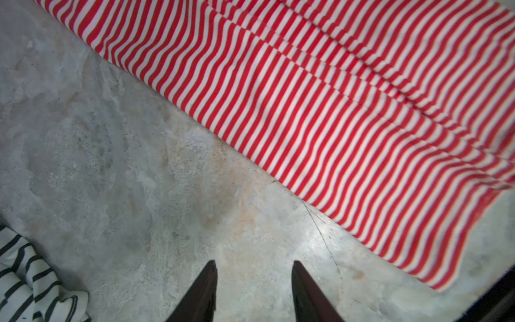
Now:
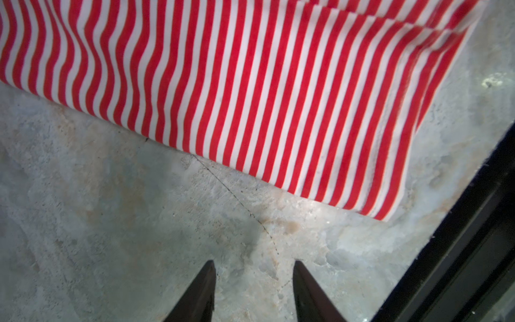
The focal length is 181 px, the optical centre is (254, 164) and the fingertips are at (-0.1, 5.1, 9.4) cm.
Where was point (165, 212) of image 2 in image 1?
[267, 236]
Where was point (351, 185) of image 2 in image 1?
[418, 258]
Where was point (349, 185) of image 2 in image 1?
[417, 258]
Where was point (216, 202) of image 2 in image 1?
[308, 239]
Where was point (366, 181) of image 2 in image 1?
[430, 259]
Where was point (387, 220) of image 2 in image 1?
[440, 291]
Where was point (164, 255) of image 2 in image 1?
[253, 268]
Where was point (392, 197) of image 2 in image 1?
[448, 276]
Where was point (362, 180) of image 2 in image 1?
[427, 257]
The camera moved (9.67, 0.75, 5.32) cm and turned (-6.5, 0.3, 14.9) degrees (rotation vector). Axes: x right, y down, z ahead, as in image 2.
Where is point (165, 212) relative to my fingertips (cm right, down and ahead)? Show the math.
Match in image 1: (267, 236)
Lens distortion: small
Without the rotation = (267, 236) rotated by (6.5, -0.3, -14.9) degrees = (280, 208)
Parallax in x = 280 - 165 = 115 px
Pixels from centre = 280 - 254 = 26 px
Depth = (focal length × move right - pixels from centre × move ahead) / parallax = (181 × 9.67 - 26 × 5.32) / 115 = (1750.27 - 138.32) / 115 = 1611.95 / 115 = 14.0 cm
Right of the camera ≈ -6.9 cm
Down from the camera ≈ 3.5 cm
From the fingertips = (right, down, depth) - fingertips = (-6.9, 3.5, 14.0) - (-0.1, 5.1, 9.4) = (-6.8, -1.6, 4.6) cm
Would closing now pinch that exact spot? no
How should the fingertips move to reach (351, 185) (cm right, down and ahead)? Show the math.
Match in image 1: (418, 258)
Lens distortion: small
Without the rotation = (418, 258) rotated by (6.5, -0.3, -14.9) degrees = (426, 191)
Parallax in x = 426 - 351 = 75 px
Pixels from centre = 426 - 254 = 172 px
Depth = (focal length × move right - pixels from centre × move ahead) / parallax = (181 × 9.67 - 172 × 5.32) / 75 = (1750.27 - 915.04) / 75 = 835.23 / 75 = 11.1 cm
Right of the camera = (x - centre x) × depth / focal length = (351 - 254) × 11.1 / 181 = 5.9 cm
Down from the camera = (y - centre y) × depth / focal length = (185 - 164) × 11.1 / 181 = 1.3 cm
From the fingertips = (right, down, depth) - fingertips = (5.9, 1.3, 11.1) - (-0.1, 5.1, 9.4) = (6.0, -3.8, 1.7) cm
Would closing now pinch that exact spot? no
